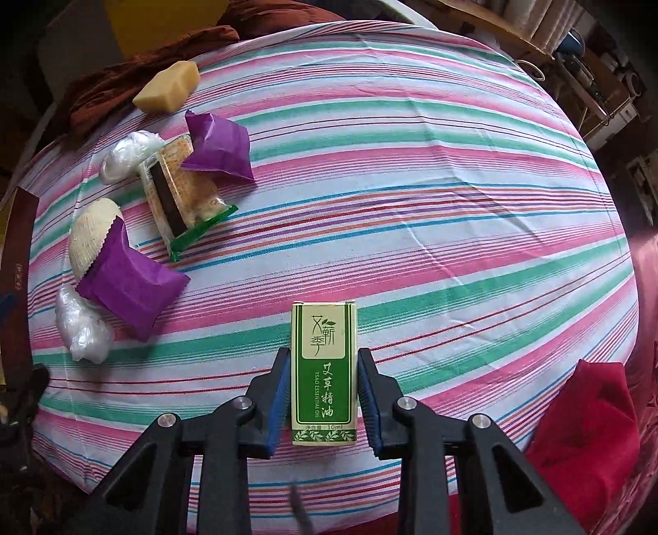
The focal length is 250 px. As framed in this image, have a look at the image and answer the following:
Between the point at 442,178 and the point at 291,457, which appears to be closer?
the point at 291,457

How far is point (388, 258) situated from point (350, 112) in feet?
0.46

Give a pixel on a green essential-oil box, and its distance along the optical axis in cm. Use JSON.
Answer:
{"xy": [324, 373], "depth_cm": 11.1}

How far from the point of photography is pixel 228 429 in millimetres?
63

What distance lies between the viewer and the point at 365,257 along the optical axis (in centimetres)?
15.9

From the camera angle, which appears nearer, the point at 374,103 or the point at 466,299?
the point at 466,299

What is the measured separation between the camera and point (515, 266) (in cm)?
15.9

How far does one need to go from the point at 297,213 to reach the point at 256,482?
0.18 meters

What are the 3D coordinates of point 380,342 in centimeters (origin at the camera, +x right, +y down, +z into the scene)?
(3.5, 3.3, 14.9)

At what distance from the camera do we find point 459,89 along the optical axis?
0.20 meters

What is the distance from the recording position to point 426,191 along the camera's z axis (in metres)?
0.17

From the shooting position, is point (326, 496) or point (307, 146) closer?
point (326, 496)

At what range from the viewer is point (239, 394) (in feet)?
0.46

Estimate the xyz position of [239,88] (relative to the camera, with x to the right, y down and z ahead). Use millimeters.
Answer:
(-86, -205, 191)

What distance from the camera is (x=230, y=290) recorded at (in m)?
0.15

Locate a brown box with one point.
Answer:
(15, 264)

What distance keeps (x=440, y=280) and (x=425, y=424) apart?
0.370ft

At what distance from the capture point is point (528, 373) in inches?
5.55

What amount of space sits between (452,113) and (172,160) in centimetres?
26.5
